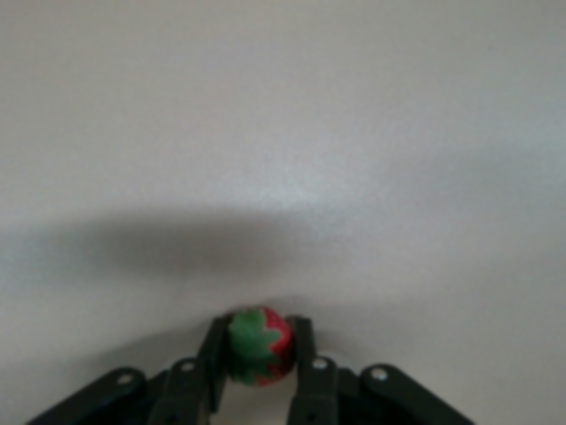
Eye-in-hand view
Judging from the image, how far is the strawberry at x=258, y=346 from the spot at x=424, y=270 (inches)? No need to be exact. 4
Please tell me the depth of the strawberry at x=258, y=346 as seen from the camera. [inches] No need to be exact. 5
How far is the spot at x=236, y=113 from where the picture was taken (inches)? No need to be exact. 7
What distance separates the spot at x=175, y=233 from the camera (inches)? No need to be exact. 6
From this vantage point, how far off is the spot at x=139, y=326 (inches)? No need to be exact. 6
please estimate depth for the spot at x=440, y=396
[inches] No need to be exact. 7
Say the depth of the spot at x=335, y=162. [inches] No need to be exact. 7
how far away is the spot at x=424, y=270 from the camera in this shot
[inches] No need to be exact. 7
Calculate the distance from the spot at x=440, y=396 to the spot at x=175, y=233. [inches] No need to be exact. 6
